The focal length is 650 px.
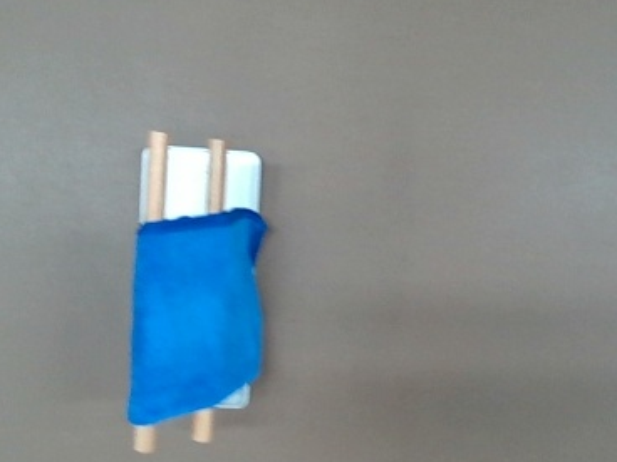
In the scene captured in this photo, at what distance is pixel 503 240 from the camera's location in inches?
24.58

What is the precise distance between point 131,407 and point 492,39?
0.459 meters

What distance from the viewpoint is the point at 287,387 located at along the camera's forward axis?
24.24 inches

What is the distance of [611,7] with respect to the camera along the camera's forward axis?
2.060 feet

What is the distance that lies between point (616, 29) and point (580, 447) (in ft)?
1.352

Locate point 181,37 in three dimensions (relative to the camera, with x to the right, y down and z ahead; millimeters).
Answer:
(-115, -174, 609)

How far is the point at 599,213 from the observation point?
24.76 inches

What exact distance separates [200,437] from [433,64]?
39.6 centimetres

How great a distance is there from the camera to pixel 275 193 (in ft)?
2.015

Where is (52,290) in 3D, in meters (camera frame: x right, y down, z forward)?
(-0.237, 0.056, 0.605)

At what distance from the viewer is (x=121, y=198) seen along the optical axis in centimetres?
60.7

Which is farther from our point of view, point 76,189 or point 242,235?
point 76,189

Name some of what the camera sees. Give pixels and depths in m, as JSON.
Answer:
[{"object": "rods", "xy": [158, 168], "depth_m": 0.475}, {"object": "towel", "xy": [197, 315], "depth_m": 0.493}]

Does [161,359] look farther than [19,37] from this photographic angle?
No

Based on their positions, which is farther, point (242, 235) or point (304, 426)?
point (304, 426)

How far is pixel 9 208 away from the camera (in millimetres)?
603

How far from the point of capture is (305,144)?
2.018 feet

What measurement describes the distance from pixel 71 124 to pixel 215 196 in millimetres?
187
